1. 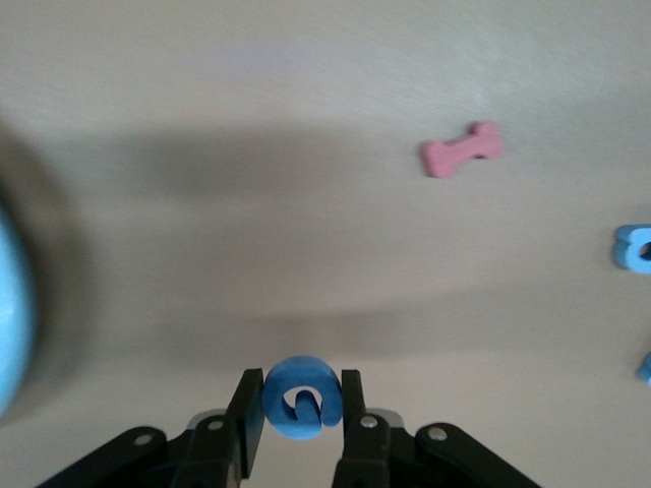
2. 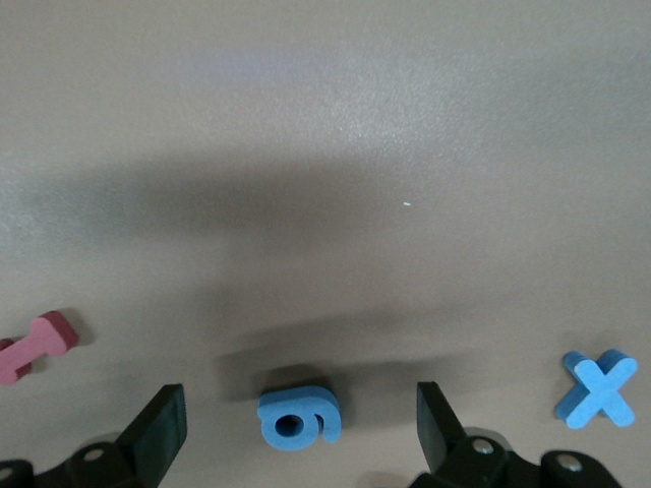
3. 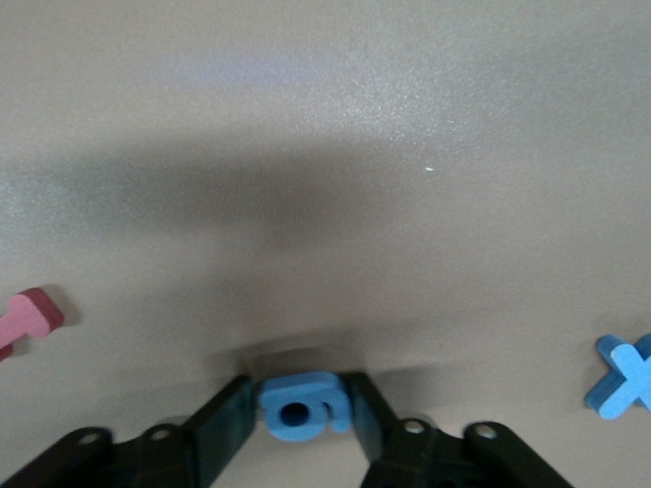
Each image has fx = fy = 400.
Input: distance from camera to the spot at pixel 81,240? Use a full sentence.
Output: The range from the camera to the spot at pixel 81,240 is 5.2 in.
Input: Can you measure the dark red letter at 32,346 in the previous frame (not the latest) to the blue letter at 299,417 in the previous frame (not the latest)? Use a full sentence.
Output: The blue letter at 299,417 in the previous frame (not the latest) lies at a distance from the dark red letter at 32,346 in the previous frame (not the latest) of about 4.2 in.
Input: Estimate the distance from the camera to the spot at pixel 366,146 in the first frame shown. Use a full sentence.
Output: The distance between the camera and the spot at pixel 366,146 in the first frame shown comes out to 7.0 in.
